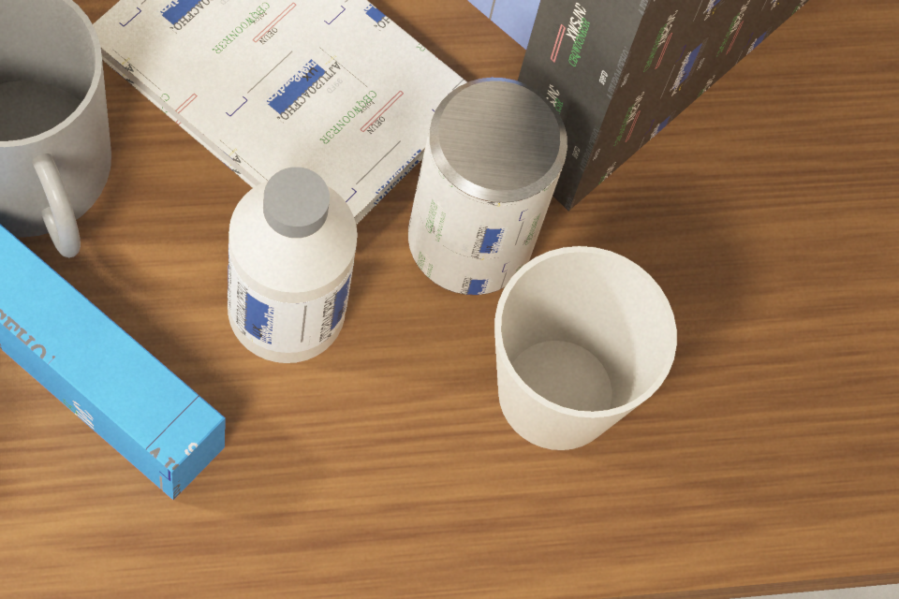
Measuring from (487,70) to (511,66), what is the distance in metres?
0.014

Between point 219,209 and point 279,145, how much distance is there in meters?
0.046

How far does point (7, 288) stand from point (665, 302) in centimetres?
31.7

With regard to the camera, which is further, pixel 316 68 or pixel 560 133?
pixel 316 68

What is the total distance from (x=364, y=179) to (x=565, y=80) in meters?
0.132

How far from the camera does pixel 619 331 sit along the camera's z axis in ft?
3.401

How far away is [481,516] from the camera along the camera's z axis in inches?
40.63

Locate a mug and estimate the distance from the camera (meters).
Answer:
[39,100], 1.089 meters

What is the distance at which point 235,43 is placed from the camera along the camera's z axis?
1103 mm

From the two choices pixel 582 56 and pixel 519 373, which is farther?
pixel 519 373

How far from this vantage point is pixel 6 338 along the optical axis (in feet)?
3.320

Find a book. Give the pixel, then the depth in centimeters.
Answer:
[286, 85], 109.7 centimeters

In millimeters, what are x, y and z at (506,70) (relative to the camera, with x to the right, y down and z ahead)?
(31, -125, 1130)

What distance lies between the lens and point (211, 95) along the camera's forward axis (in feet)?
3.574

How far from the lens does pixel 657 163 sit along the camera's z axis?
1.118 m

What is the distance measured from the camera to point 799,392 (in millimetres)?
1076

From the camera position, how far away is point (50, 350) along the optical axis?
3.255ft

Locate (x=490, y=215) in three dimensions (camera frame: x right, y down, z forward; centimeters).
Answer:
(1.9, -4.0, 98.2)
